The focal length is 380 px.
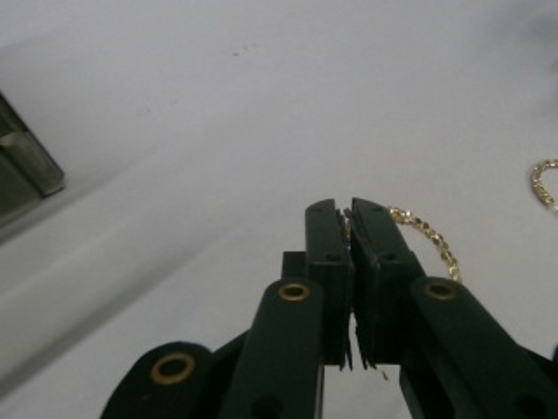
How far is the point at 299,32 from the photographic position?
0.30 metres

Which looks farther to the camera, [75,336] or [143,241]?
[143,241]

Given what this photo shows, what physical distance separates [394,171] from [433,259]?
0.06 metres

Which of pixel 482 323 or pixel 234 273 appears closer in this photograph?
pixel 482 323

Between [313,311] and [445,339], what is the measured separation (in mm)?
22

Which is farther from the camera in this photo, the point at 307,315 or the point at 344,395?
the point at 344,395

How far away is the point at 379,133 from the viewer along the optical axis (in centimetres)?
24.6

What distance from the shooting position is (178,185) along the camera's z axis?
22.1cm

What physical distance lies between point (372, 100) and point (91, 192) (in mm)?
188

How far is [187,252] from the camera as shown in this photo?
0.655ft

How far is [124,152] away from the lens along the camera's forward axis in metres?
0.23

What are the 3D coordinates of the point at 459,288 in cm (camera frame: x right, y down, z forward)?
(3.5, 1.5, 7.1)

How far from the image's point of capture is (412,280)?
7.8cm

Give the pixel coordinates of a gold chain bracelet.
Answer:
(435,240)

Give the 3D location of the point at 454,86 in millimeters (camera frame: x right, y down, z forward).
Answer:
(131, -92, 273)

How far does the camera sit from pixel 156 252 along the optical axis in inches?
7.85

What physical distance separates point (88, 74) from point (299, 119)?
0.483 feet

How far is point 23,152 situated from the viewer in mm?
190
